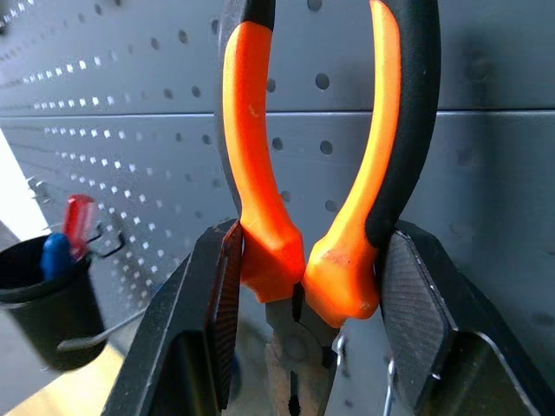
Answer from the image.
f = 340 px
Estimate the camera's range to the spot at pixel (236, 264). (Unit: cm) No need to be exact. Number only.
9
Depth reading at the spot at pixel (313, 139) (cm)? No need to be exact. Number only.
15
At what distance from the camera does the spot at pixel (250, 60) appear (cm)? No need to be exact. Number only.
8
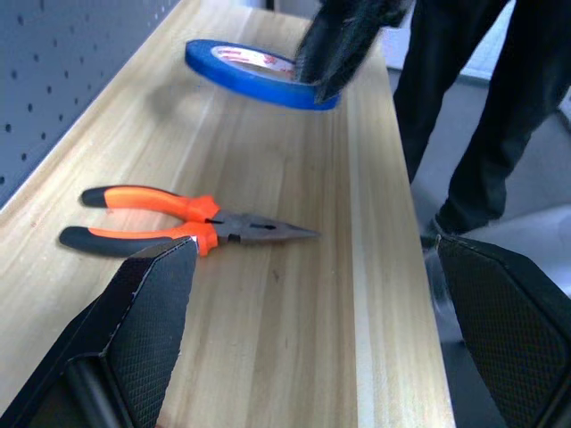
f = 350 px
Estimate the camera's range to the spot at pixel (196, 183). (Unit: cm) No need to be exact. Number only.
27
Depth reading at the spot at pixel (285, 356) (cm)? No need to be exact. Number only.
19
At what distance from the camera does the spot at pixel (30, 175) appear (cm)? No need to be exact. Number only.
25
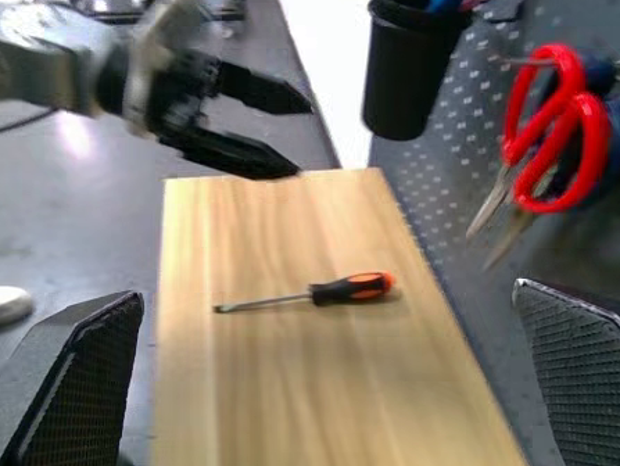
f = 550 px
Estimate the camera's range to the spot at pixel (393, 225). (Unit: cm) No need to be exact. Number only.
66
Depth reading at the spot at pixel (81, 350) (cm)? No need to be exact. Number only.
7
At what distance from the camera does the spot at pixel (530, 32) appear (cm)? No need to be exact. Number only.
39
